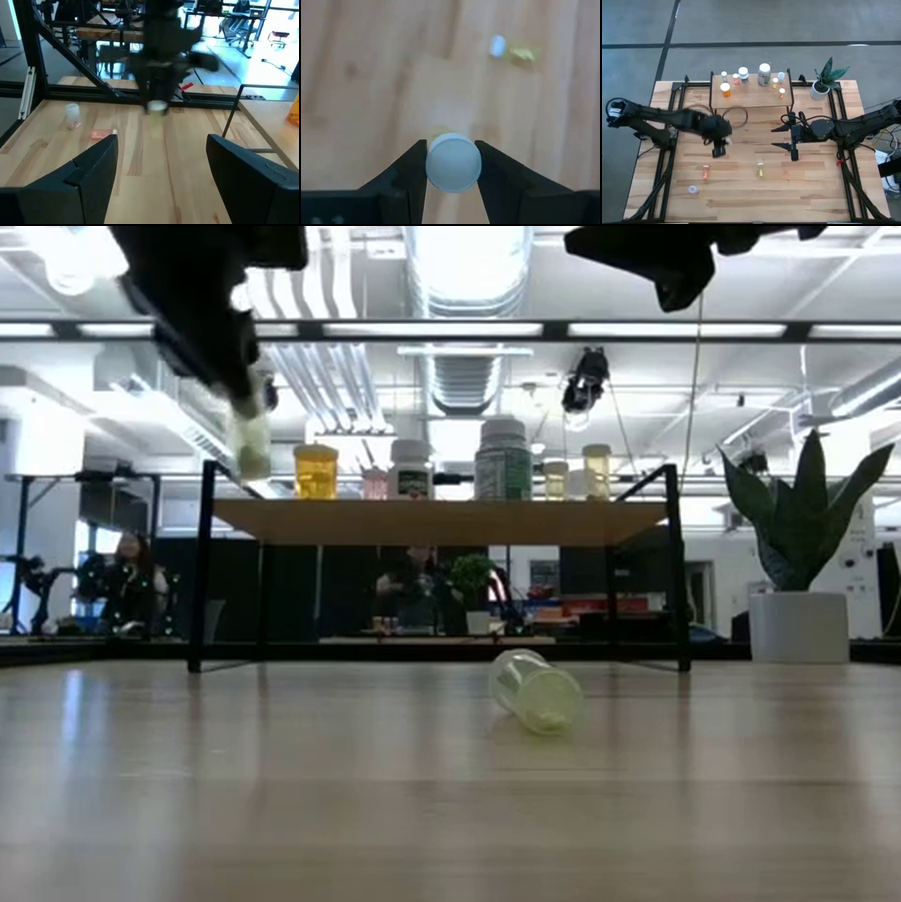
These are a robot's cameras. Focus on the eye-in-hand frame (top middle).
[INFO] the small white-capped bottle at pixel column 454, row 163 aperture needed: 24 millimetres
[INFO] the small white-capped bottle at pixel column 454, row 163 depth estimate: 89 millimetres
